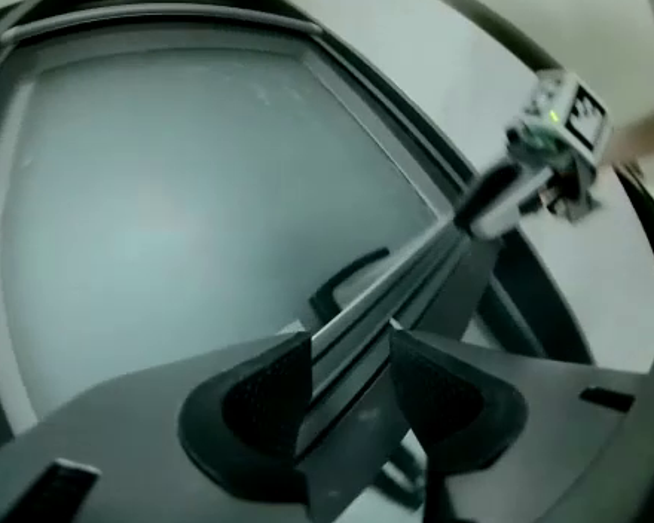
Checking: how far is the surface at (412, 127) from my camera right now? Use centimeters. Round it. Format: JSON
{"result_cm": 43}
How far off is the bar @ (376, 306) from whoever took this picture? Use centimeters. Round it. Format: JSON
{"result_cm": 22}
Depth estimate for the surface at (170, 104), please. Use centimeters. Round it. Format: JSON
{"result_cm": 30}
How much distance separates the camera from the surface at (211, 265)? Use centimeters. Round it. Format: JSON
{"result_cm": 25}
